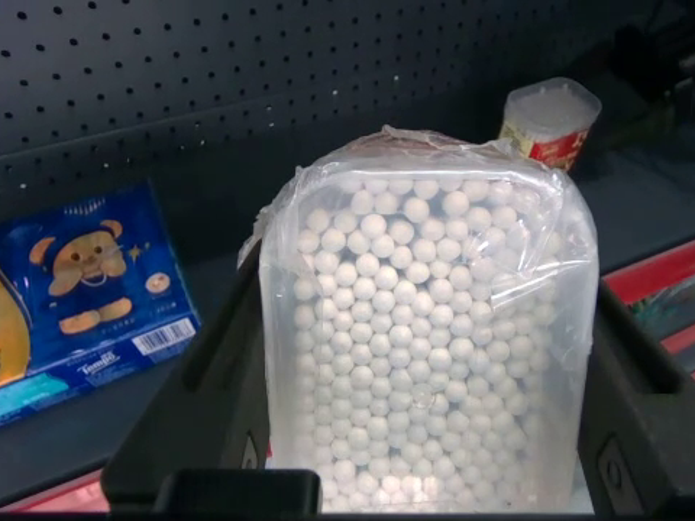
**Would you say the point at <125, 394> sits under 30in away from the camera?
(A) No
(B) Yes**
(B)

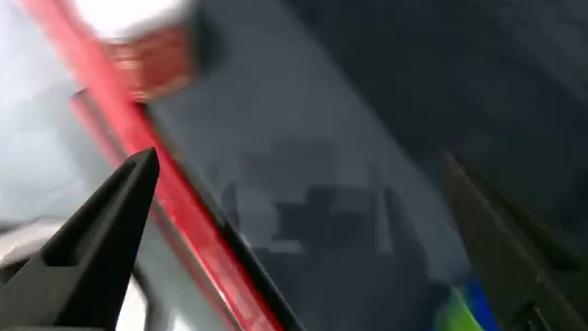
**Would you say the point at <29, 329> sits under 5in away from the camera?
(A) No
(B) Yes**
(B)

